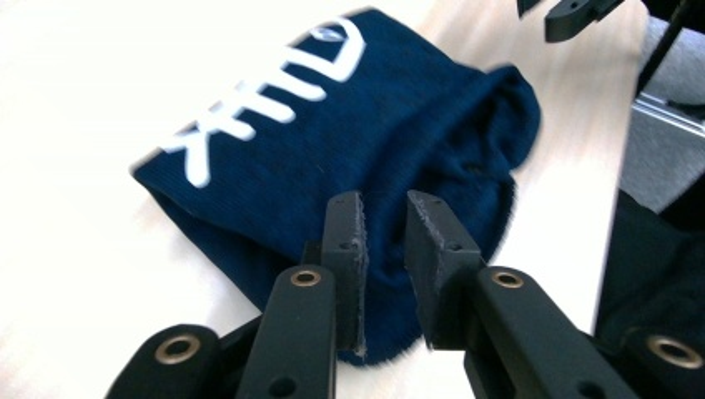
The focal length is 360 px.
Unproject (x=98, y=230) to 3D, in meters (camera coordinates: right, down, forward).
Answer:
(-0.156, 0.019, 0.220)

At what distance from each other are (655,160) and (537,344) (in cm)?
144.2

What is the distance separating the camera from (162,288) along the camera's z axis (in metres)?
0.208

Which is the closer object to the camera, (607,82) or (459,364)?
(459,364)

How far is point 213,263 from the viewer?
0.217 meters

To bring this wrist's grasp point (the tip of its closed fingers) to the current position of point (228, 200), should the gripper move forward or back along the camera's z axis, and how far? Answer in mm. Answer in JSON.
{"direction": "forward", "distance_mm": 65}

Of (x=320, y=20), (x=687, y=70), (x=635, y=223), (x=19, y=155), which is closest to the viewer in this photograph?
(x=19, y=155)

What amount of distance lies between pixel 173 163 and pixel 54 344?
11.8cm

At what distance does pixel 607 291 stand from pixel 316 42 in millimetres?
309

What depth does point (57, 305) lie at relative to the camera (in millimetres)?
201

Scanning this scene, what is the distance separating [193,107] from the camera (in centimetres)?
26.5

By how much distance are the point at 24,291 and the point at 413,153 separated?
0.760 ft

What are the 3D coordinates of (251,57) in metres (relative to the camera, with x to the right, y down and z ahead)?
(-0.081, -0.115, 0.290)

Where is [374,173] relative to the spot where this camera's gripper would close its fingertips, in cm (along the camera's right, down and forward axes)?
(0.2, -2.1, 8.0)

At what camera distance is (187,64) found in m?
0.282

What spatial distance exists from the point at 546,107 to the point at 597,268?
5.15 inches

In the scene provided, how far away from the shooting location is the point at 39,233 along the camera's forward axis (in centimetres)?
21.7

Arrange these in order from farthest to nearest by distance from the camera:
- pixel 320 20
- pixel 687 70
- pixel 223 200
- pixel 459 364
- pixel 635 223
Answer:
pixel 687 70
pixel 635 223
pixel 320 20
pixel 459 364
pixel 223 200

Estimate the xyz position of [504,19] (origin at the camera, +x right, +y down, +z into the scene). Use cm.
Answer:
(14.0, -16.6, 33.0)

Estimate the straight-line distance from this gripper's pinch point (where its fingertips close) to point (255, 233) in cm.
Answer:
8.5

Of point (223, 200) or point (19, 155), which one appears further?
point (19, 155)

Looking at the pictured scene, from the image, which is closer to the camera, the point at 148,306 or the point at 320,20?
the point at 148,306

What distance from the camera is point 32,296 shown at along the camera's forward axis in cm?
20.2

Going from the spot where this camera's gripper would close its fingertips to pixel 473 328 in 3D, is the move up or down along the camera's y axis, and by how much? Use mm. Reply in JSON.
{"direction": "down", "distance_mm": 19}

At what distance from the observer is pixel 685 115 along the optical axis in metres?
1.165

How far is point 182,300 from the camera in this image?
0.207m

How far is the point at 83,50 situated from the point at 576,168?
1.273 feet
